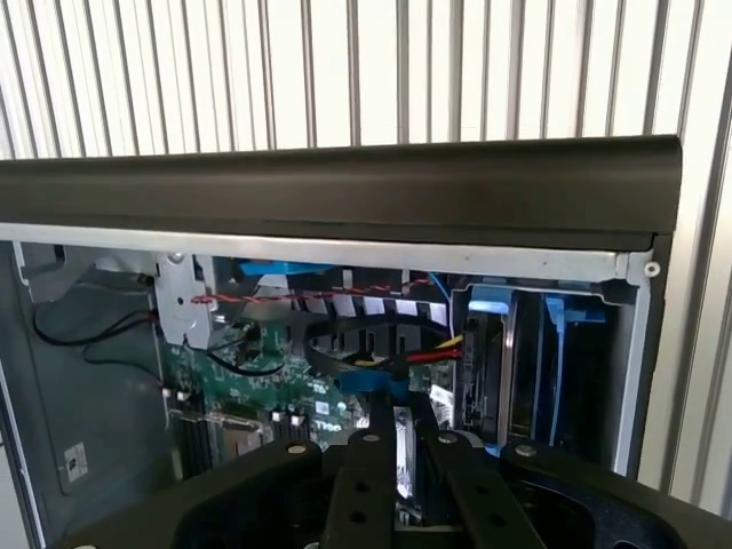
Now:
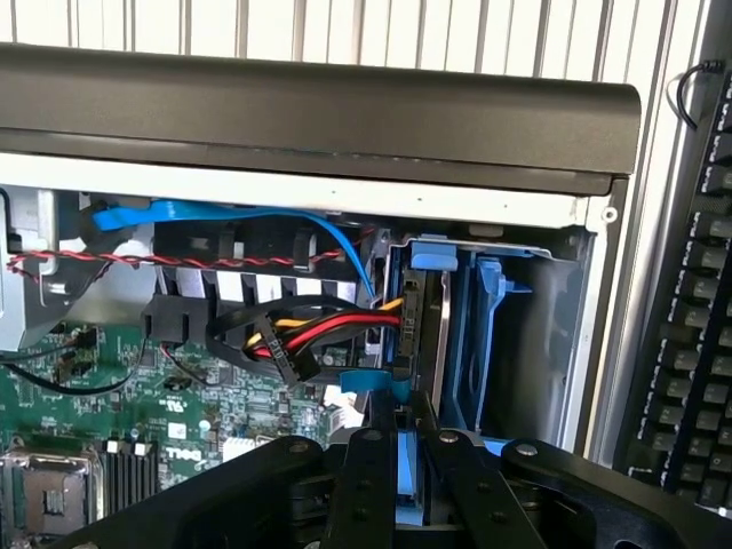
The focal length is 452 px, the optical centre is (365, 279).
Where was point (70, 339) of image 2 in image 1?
[242, 333]
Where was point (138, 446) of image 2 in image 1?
[294, 418]
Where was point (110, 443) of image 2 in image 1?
[274, 414]
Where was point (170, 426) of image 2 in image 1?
[317, 403]
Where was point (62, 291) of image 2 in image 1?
[223, 320]
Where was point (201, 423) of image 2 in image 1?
[339, 404]
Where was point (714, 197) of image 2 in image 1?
out of view
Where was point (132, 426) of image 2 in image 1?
[289, 401]
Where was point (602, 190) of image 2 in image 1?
[643, 246]
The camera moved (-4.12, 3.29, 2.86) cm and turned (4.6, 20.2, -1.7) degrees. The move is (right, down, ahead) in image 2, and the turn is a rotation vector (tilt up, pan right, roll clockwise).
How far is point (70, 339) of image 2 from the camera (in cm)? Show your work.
In image 1: (242, 333)
Lens distortion: small
Corrected for the turn = (242, 333) rotated by (-4.6, -20.2, 1.7) degrees = (37, 377)
Parallax in y = 377 - 339 = 38 px
Pixels from centre = 377 - 279 = 98 px
Depth = (focal length × move down - pixels from centre × move ahead) / parallax = (452 × 3.29 - 98 × 2.86) / 38 = (1487.08 - 280.28) / 38 = 1206.8 / 38 = 31.8 cm
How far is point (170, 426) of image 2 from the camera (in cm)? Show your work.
In image 1: (317, 403)
Lens distortion: small
Corrected for the turn = (317, 403) rotated by (-4.6, -20.2, 1.7) degrees = (133, 456)
Parallax in x = 133 - 170 = -37 px
Pixels from centre = 133 - 365 = -232 px
Depth = (focal length × move right - pixels from centre × move ahead) / parallax = (452 × (-4.12) - (-232) × 2.86) / (-37) = (-1862.24 - (-663.52)) / (-37) = -1198.72 / (-37) = 32.4 cm
